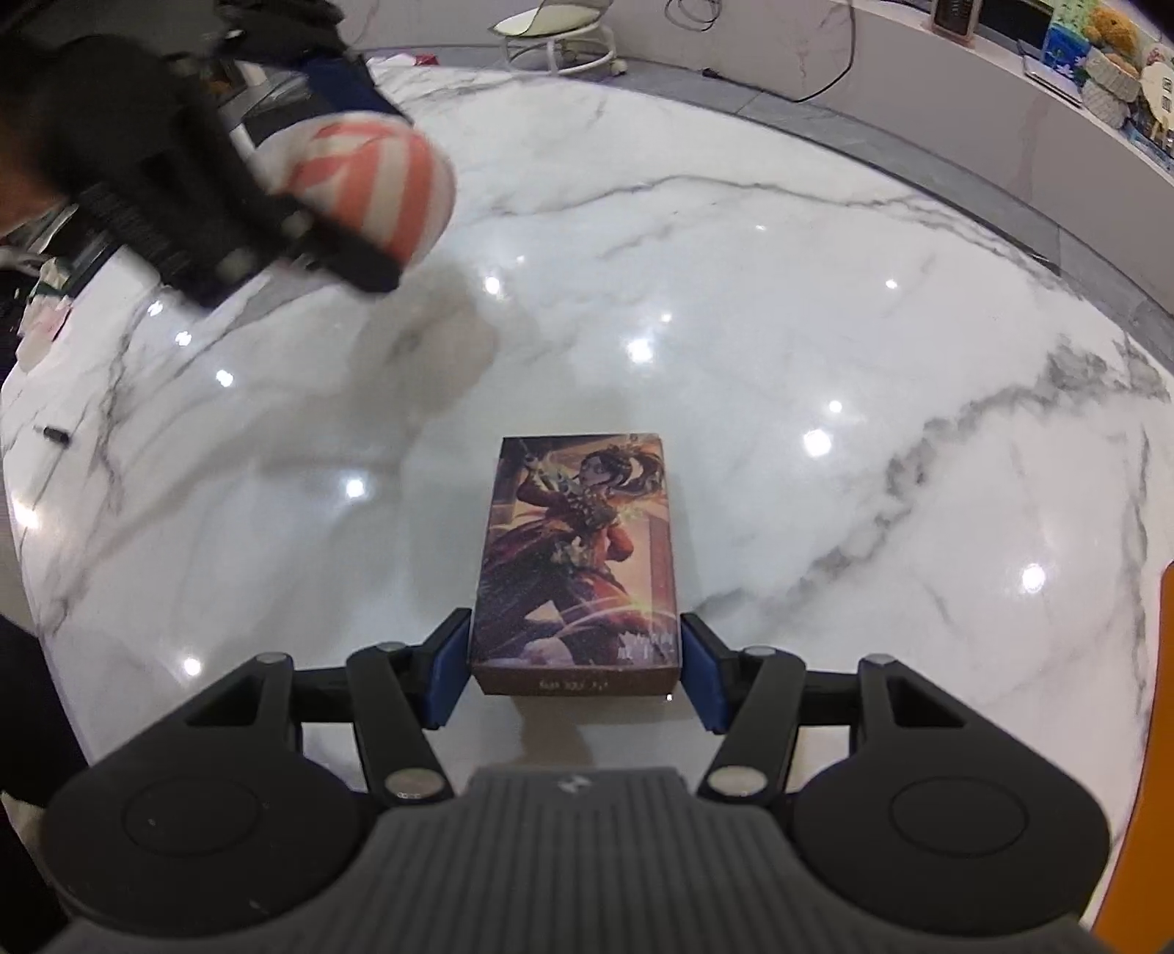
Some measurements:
Planning a pinch grasp: is the illustrated box at pixel (579, 557) narrower than the 80 millimeters finger gap? Reply YES or NO.
Answer: YES
I'm wondering how far the illustrated box at pixel (579, 557) is from the white stool at pixel (557, 37). [mm]
Answer: 1364 millimeters
